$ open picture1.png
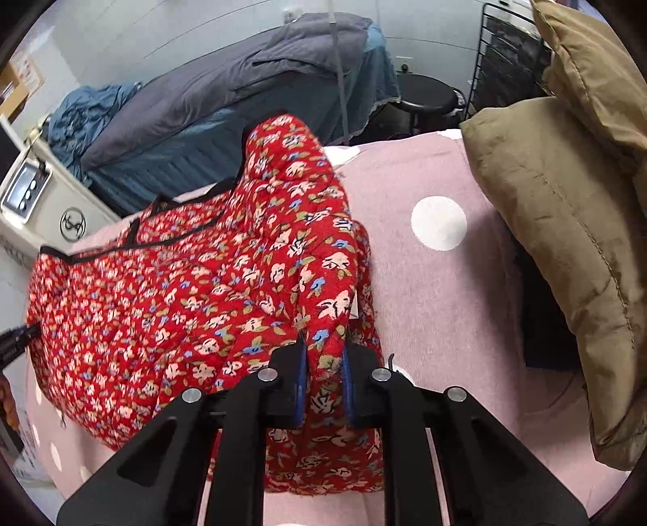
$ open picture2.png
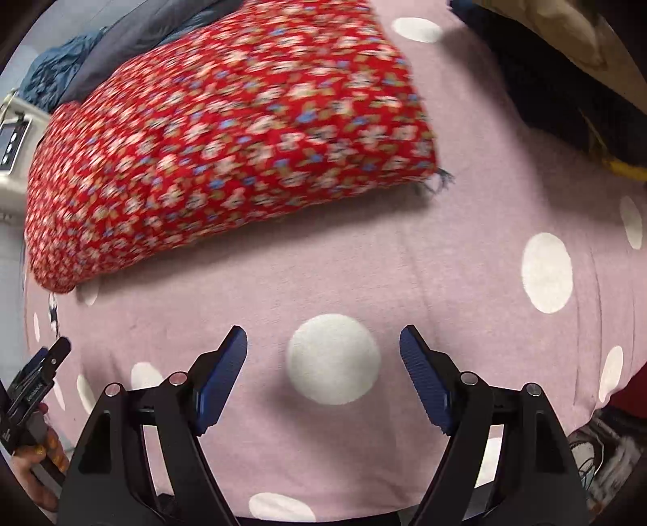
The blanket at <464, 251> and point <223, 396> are 196 millimetres apart.
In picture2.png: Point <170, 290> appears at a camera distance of 218 millimetres.
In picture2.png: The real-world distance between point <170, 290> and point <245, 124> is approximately 178 millimetres.
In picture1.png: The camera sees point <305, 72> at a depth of 521 millimetres.
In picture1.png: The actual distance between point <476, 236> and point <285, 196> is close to 255 millimetres.
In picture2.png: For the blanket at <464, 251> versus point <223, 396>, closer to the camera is point <223, 396>.
